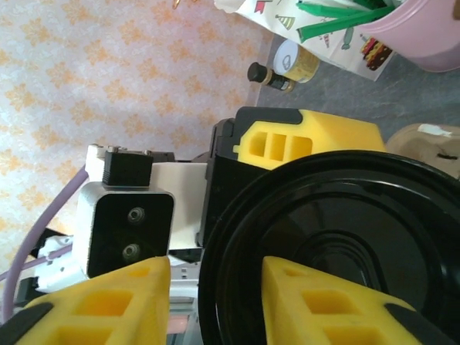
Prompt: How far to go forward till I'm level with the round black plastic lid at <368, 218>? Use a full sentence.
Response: Along the tool axis, the round black plastic lid at <368, 218> sits beyond the tool tip by 0.3in.

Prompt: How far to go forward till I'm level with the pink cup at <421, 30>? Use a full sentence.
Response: Along the tool axis, the pink cup at <421, 30> sits beyond the tool tip by 11.4in.

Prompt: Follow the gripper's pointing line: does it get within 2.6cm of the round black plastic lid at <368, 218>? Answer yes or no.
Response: No

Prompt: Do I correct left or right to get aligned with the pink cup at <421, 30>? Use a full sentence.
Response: With the gripper as reference, the pink cup at <421, 30> sits to the right.

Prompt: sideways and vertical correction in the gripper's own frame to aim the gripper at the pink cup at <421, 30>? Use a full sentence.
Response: The alignment correction needed for the pink cup at <421, 30> in gripper coordinates is 9.0in right and 2.1in up.

